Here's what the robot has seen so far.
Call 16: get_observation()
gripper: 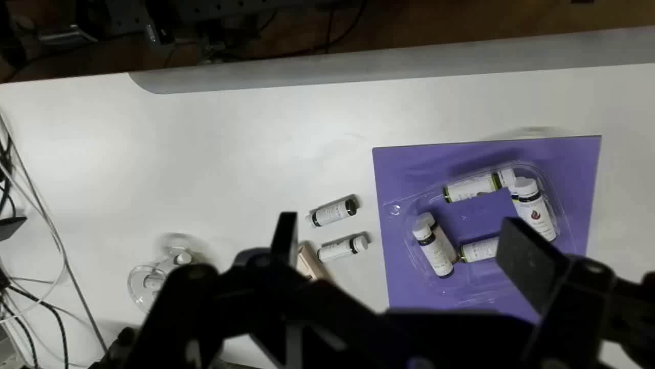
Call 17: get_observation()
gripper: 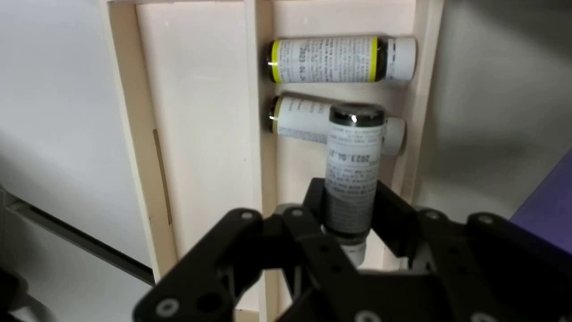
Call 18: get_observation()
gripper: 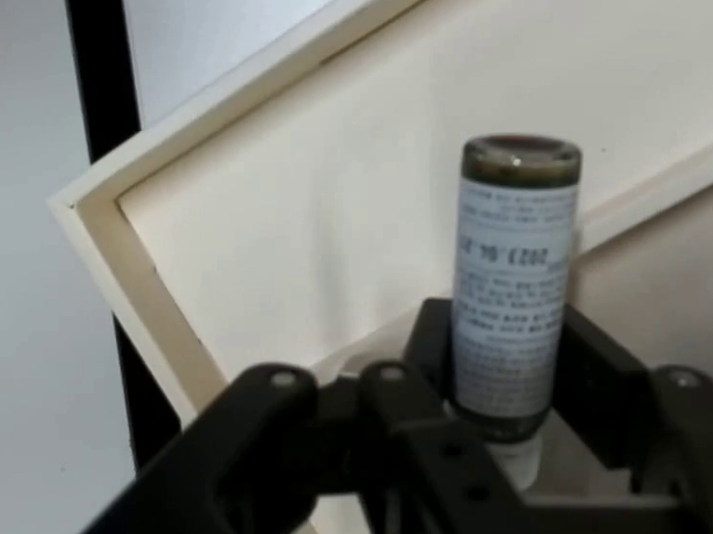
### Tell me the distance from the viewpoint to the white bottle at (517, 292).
~5.5in.

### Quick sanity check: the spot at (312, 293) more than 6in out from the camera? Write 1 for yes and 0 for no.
1

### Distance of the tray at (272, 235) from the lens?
~8.9in.

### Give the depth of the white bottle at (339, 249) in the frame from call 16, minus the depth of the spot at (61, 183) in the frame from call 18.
13.0in.

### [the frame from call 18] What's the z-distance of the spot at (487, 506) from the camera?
~3.3in.

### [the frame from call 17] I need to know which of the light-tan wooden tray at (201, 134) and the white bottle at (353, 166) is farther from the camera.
The light-tan wooden tray.

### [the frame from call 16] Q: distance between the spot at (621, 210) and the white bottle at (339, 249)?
~14.2in.

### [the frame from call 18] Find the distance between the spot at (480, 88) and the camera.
~8.3in.

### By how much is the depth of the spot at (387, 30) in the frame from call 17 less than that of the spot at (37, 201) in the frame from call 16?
22.2in.

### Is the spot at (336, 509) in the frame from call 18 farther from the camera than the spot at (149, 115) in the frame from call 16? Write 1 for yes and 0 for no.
0

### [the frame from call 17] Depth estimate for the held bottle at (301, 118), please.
~7.4in.

